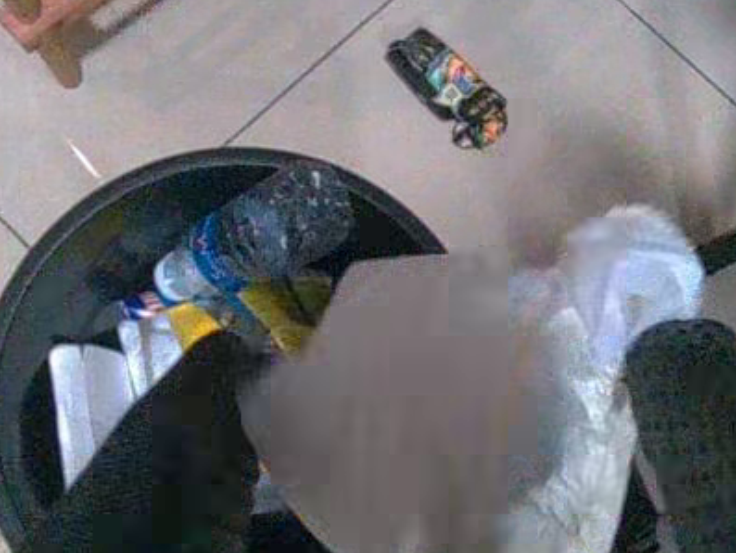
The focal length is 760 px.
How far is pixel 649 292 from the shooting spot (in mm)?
100

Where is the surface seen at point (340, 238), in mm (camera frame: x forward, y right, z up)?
(400, -14, 20)

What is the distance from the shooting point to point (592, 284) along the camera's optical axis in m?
0.102

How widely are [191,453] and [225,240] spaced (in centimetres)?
34.0

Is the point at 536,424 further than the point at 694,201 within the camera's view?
No

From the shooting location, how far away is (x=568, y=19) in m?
0.745

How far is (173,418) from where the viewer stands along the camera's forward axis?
8.2 cm

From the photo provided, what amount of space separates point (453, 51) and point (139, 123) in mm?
299

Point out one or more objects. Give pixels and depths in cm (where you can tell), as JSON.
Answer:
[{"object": "clear plastic bottle", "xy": [251, 231]}, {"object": "round black rubbish bin", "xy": [38, 327], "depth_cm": 41.5}]

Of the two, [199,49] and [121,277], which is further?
[199,49]

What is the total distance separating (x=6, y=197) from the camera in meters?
0.675

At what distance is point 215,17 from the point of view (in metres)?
0.720

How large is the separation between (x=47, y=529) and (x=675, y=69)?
78.4 centimetres

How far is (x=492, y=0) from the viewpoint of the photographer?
2.441ft

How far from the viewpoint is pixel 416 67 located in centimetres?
69.7

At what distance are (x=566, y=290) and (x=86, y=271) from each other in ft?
1.264

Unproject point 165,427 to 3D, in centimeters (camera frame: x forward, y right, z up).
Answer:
(8.0, -2.1, -1.6)
